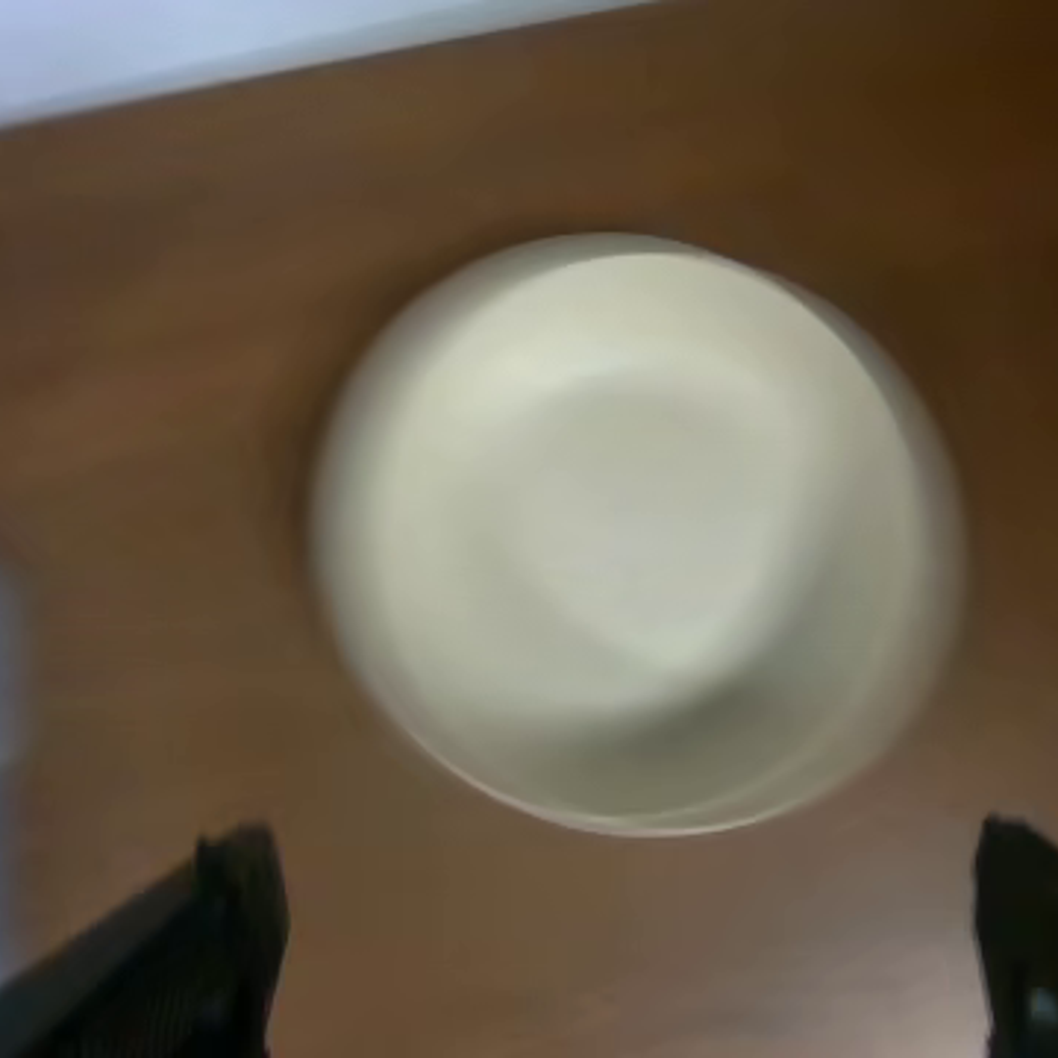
[request] The cream bowl: how wide in cm?
[reply] 26.3 cm.
[request] depth from camera for the cream bowl
In cm, please.
[reply] 37.7 cm.
